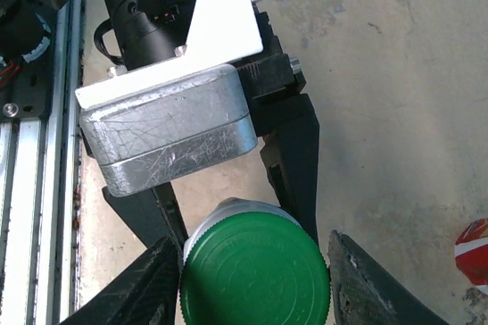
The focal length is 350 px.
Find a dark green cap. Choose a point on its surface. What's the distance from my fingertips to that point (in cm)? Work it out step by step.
Where the fingertips would meet: pixel (252, 252), depth ≈ 9.6 cm
Dark green cap: pixel (255, 283), depth ≈ 8.9 cm
Ahead = object depth − fingertip depth = 8.9 − 9.6 = -0.7 cm
Right of the fingertips ≈ 0.1 cm
Down from the fingertips ≈ 0.6 cm
Distance = √(ahead² + right² + down²) = √((-0.7)² + 0.1² + 0.6²) = 0.9 cm
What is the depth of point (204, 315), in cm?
8.7
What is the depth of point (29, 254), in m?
0.331
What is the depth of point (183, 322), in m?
0.322
